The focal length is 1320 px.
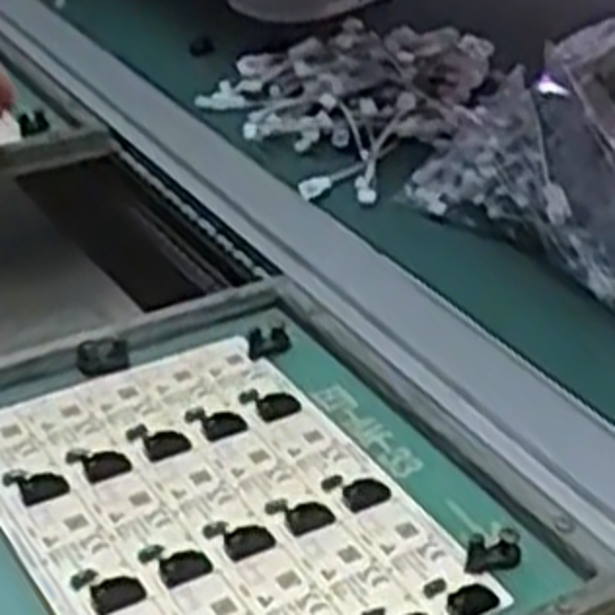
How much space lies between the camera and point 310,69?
773 mm

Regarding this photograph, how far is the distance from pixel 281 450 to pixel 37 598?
0.11 meters

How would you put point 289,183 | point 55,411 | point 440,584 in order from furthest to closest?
point 289,183 → point 55,411 → point 440,584

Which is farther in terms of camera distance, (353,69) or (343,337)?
(353,69)

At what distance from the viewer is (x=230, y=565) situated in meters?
0.46

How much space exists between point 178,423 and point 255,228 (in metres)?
0.18

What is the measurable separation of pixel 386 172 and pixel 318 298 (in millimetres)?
149

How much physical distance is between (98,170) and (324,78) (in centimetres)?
13.8

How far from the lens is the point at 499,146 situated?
63.1cm

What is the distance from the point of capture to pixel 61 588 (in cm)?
44.9

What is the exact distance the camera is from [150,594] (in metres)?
0.44

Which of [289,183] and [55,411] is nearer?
[55,411]

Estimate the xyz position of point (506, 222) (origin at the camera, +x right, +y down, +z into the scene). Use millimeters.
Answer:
(98, -42, 646)

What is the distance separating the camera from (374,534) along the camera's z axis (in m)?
0.47

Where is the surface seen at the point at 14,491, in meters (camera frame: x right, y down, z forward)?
(-0.107, 0.068, 0.495)

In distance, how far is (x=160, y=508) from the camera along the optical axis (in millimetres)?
483

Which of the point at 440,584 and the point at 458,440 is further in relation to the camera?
the point at 458,440

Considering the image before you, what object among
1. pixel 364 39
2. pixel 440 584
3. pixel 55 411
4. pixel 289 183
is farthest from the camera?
pixel 364 39

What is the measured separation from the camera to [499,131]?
63.4cm

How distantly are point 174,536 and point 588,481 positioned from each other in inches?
5.87

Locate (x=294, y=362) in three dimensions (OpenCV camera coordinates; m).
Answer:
(-0.005, 0.024, 0.561)

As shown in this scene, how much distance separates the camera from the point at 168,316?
58.6cm

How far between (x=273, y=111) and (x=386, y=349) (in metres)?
0.25
